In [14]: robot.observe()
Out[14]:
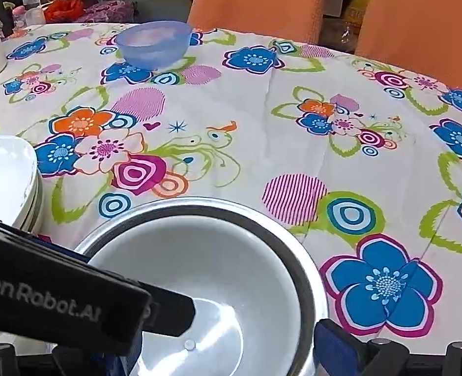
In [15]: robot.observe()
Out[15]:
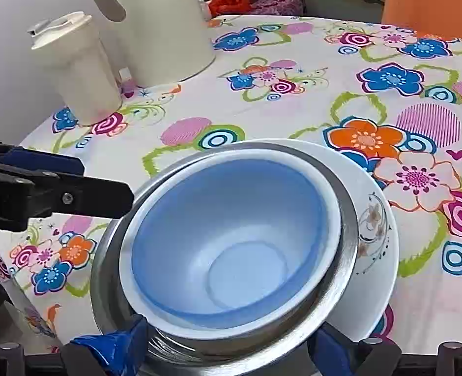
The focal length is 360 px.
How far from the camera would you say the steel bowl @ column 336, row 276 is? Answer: Roughly 0.132 m.
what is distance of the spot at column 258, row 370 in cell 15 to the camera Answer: Around 0.119 m.
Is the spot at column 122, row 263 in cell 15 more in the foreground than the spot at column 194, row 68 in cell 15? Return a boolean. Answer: True
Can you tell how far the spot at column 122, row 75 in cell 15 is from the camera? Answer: Roughly 0.554 m.
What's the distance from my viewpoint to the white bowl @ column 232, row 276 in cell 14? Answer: Around 0.179 m.
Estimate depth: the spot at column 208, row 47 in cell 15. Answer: I'd estimate 0.512 m.
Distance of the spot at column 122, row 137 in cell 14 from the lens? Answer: Close to 0.352 m.
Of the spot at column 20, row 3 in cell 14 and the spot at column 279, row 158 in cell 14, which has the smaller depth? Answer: Looks like the spot at column 279, row 158 in cell 14.
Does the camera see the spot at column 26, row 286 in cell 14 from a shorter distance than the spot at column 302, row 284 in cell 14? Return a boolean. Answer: True
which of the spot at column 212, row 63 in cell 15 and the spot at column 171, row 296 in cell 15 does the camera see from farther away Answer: The spot at column 212, row 63 in cell 15 is the farther one.
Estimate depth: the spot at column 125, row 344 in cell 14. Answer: Estimated at 0.085 m.
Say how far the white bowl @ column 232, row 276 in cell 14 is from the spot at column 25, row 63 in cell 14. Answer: approx 0.549 m
